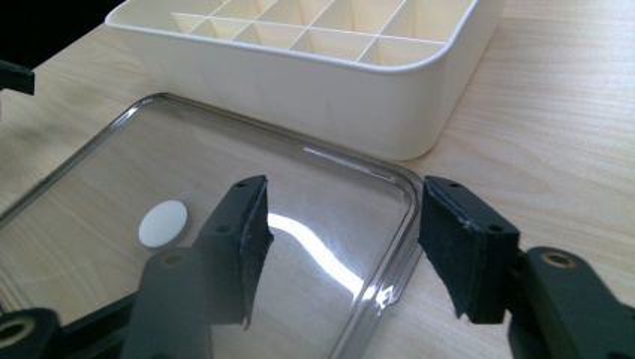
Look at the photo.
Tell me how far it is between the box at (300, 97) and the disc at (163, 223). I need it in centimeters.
12.1 cm

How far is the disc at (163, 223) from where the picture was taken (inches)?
8.4 in

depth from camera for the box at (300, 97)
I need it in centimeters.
20.2 cm

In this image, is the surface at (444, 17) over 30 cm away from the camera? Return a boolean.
false

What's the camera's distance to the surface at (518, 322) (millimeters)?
69 mm

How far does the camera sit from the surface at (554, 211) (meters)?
0.170 m

